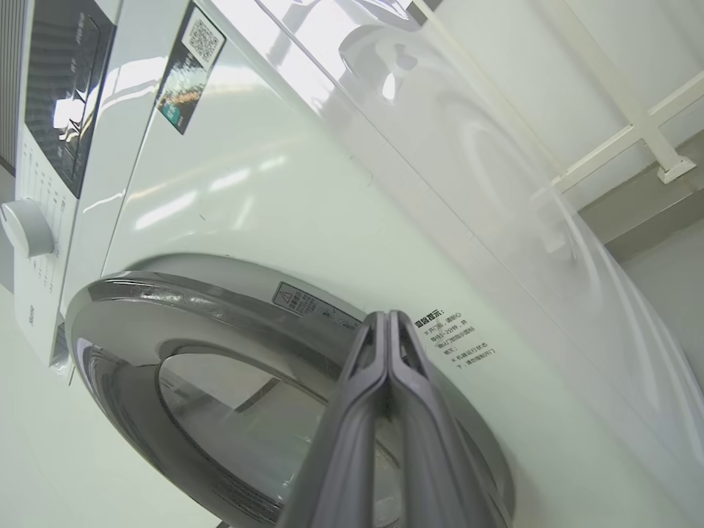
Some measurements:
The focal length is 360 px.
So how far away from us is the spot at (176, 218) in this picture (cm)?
I'd estimate 24.2cm.

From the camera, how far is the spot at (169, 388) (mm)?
I'd estimate 391mm.

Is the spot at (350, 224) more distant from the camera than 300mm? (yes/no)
No

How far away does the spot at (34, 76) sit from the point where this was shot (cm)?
That's 26.2cm.

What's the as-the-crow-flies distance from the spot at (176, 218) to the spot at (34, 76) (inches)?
About 6.3in.

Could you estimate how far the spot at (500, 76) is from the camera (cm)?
The spot at (500, 76) sits about 82.4cm away.

